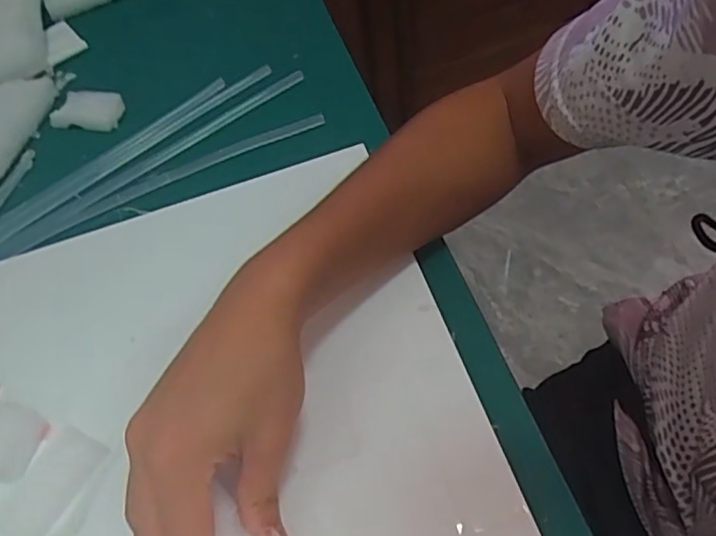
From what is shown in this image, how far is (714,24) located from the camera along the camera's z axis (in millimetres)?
257

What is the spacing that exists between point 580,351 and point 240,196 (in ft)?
2.932

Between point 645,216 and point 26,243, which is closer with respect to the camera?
point 26,243

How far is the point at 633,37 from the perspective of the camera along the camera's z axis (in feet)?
0.963

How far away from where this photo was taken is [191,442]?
0.271 metres

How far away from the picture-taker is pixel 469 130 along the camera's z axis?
1.244 feet

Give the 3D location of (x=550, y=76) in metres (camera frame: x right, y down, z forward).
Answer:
(0.110, -0.109, 0.347)

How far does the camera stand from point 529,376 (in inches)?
45.04

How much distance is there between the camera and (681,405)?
0.409 m

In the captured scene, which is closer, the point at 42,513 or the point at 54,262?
the point at 42,513

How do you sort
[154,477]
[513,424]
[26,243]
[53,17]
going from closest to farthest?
[154,477] < [513,424] < [26,243] < [53,17]

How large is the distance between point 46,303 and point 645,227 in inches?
45.97

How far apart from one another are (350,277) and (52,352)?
0.194 m

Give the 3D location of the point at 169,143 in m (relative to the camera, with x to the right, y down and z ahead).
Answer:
(-0.146, -0.097, 0.483)

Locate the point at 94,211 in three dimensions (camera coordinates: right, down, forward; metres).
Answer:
(-0.194, -0.041, 0.460)

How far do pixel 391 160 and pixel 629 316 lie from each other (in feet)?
0.934

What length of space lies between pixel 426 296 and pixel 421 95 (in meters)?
1.062

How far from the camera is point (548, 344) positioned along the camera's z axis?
1157 mm

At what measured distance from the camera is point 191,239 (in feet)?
1.421

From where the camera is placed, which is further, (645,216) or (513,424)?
(645,216)

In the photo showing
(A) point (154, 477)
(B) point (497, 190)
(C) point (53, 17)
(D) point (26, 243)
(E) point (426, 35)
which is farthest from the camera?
(E) point (426, 35)

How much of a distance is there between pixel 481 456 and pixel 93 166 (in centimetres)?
35.9

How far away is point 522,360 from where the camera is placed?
1.160 metres
